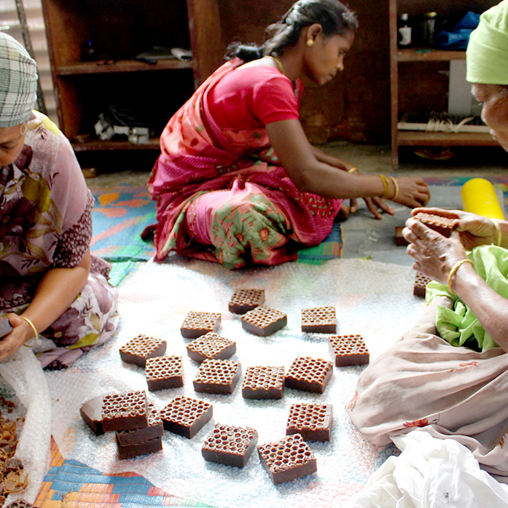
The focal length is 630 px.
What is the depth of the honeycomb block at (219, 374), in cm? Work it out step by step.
Endpoints: (195, 376), (239, 376)
Real size ≈ 14.8 cm
Size in pixels = 239 - 195 = 44 px
Depth = focal length · real size / size in pixels = 630 · 14.8 / 44 = 211.9 cm
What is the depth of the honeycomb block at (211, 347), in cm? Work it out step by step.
Endpoints: (187, 350), (236, 343)
Real size ≈ 18.0 cm
Size in pixels = √((236 - 187)² + (350 - 343)²) = 49 px
Depth = focal length · real size / size in pixels = 630 · 18.0 / 49 = 231.4 cm
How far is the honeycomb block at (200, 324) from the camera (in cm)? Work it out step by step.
Endpoints: (181, 324), (220, 324)
Real size ≈ 15.0 cm
Size in pixels = 220 - 181 = 39 px
Depth = focal length · real size / size in pixels = 630 · 15.0 / 39 = 242.3 cm
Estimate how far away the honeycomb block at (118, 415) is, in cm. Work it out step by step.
Endpoints: (81, 415), (147, 405)
Real size ≈ 19.8 cm
Size in pixels = √((147 - 81)² + (415 - 405)²) = 67 px
Depth = focal length · real size / size in pixels = 630 · 19.8 / 67 = 186.2 cm
